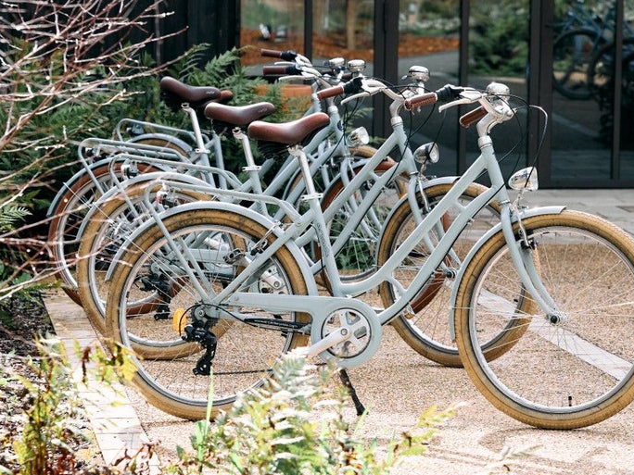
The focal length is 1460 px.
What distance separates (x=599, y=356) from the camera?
20.4ft

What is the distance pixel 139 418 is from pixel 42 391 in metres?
1.79

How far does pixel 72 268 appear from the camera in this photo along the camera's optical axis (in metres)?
6.89

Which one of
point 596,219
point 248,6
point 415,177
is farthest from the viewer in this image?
point 248,6

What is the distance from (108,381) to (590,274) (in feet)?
7.08

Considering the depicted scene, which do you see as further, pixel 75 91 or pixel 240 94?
pixel 240 94

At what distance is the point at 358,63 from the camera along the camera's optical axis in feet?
20.9

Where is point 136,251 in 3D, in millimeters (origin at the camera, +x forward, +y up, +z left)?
(5115, -49, 631)

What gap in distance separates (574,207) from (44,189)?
158 inches

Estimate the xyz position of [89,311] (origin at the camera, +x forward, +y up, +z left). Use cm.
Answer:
(609, -31, 95)

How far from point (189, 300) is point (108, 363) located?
1.79 metres

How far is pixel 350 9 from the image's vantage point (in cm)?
1143

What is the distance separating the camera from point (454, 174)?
11.8 meters

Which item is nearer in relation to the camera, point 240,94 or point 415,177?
point 415,177

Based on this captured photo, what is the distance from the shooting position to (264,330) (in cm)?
527

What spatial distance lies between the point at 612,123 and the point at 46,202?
5.67 m

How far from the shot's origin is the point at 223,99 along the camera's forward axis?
6.69 meters

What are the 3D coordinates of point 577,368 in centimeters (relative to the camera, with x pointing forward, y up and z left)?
(600, -54, -107)

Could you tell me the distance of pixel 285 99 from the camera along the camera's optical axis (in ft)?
28.9

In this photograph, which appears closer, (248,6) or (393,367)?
(393,367)

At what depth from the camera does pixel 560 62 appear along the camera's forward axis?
1159 centimetres

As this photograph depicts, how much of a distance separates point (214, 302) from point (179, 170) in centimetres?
151

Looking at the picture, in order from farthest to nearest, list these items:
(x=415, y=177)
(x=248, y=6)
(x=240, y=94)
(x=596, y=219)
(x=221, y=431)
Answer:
(x=248, y=6) > (x=240, y=94) > (x=415, y=177) > (x=596, y=219) > (x=221, y=431)
